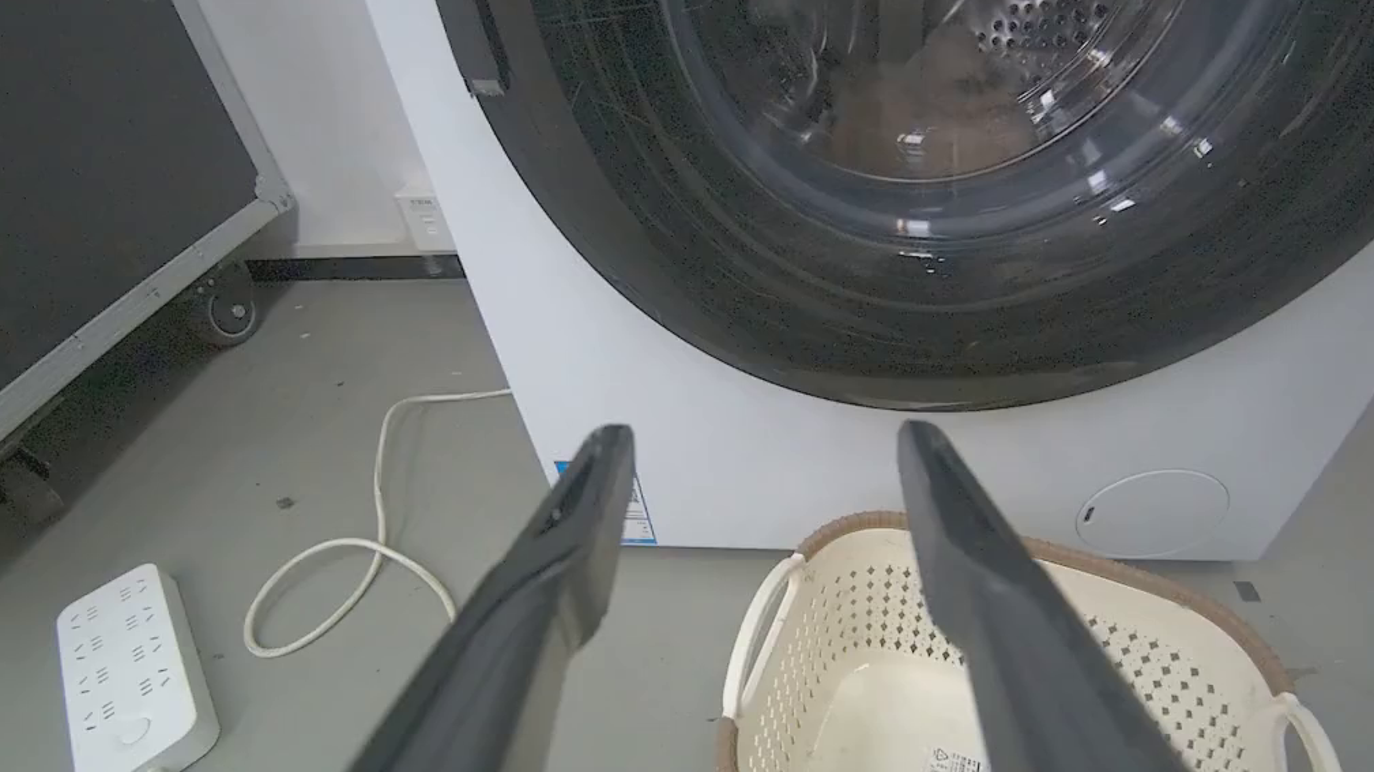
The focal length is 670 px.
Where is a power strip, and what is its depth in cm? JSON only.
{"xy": [140, 712], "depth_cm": 53.7}
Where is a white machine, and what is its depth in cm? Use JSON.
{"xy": [1151, 456], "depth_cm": 49.8}
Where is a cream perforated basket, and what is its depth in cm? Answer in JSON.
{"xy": [849, 729], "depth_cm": 51.2}
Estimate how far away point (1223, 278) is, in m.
0.35
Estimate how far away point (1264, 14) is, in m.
0.32
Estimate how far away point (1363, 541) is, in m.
0.61
